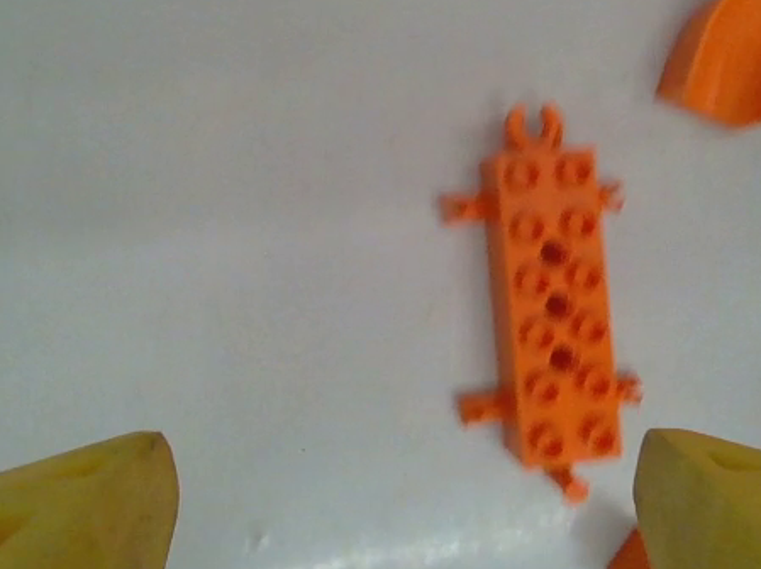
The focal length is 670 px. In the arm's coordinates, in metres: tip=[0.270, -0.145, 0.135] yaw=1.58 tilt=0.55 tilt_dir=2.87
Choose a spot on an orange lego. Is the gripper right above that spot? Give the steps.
Orange lego: at (541, 200)
Where the gripper would land: (342, 356)
Gap right in the picture: about 0.058 m
Gap up in the picture: about 0.047 m
Picture right, in the arm's axes = (cos(yaw), sin(yaw)) = (cos(1.58), sin(1.58)) = (-0.009, 1.000)
Picture up, in the arm's axes = (-sin(yaw), cos(yaw)) = (-1.000, -0.009)
Move = gap right * picture right + gap up * picture up = 0.058 * (-0.009, 1.000) + 0.047 * (-1.000, -0.009) = (-0.048, 0.058) m
Goal = tip + move = (0.270, -0.145) + (-0.048, 0.058) = (0.222, -0.087) m
Length of the move = sqrt((-0.048)^2 + 0.058^2) = 0.075 m
Lined up (within 0.02 m)? 0.075 >= 0.02, so no
